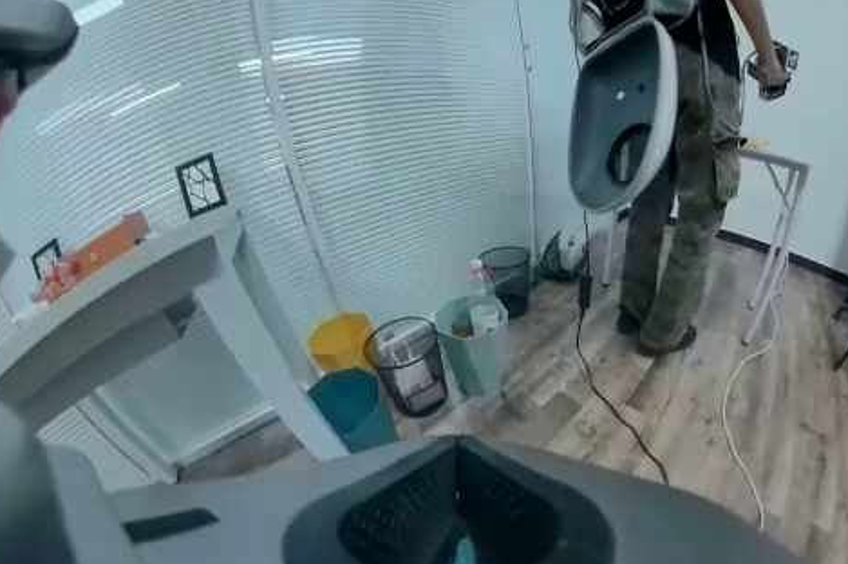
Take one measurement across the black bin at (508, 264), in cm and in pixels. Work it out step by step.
Real size ≈ 31.4 cm
Edges: (501, 248), (527, 309)
Size in pixels = sqrt((527 - 501)^2 + (309 - 248)^2) = 66 px
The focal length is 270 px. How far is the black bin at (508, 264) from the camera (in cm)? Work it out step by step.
Distance = focal length * real size / size in pixels = 270 * 31.4 / 66 = 128.5 cm
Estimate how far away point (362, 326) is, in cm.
91.1
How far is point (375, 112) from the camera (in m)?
0.766
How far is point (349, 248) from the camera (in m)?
0.888
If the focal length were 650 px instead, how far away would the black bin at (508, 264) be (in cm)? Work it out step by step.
Distance = focal length * real size / size in pixels = 650 * 31.4 / 66 = 309.2 cm
